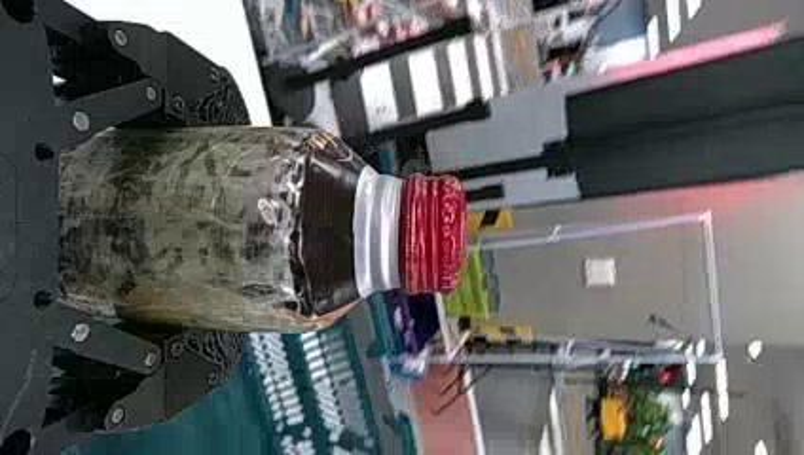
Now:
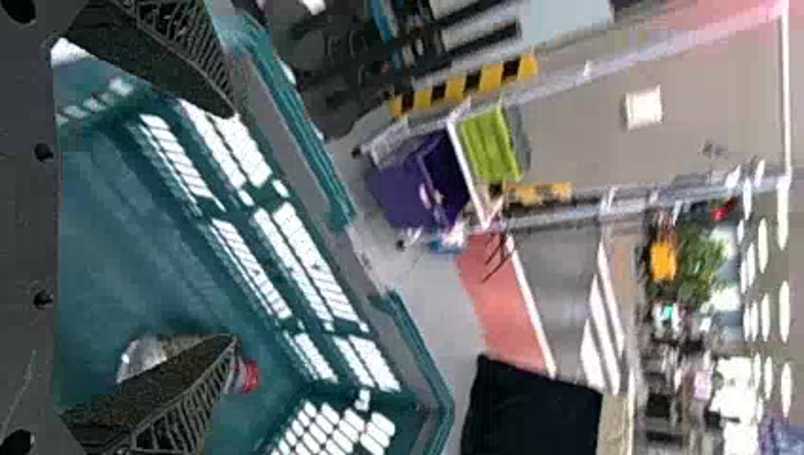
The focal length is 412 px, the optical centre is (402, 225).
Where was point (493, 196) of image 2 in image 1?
[462, 329]
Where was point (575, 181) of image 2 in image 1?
[537, 326]
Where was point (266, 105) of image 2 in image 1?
hidden
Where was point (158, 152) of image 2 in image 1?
hidden
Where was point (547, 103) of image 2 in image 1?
[518, 252]
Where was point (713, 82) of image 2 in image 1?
[657, 262]
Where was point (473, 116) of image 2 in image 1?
hidden
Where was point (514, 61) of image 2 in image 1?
[494, 212]
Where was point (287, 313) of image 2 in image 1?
[297, 420]
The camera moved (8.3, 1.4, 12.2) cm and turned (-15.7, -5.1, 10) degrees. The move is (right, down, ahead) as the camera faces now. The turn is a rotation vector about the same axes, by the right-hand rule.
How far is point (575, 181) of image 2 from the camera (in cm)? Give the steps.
Same point in image 1: (537, 326)
Lens distortion: small
With the camera's turn undone = (537, 326) rotated by (15.7, 5.1, -10) degrees = (582, 185)
Parallax in x = 582 - 575 = 7 px, too small to triangulate
Depth ≈ 202.5 cm
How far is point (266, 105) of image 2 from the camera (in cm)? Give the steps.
Same point in image 1: hidden, so can't triangulate
Depth ≈ 31.5 cm
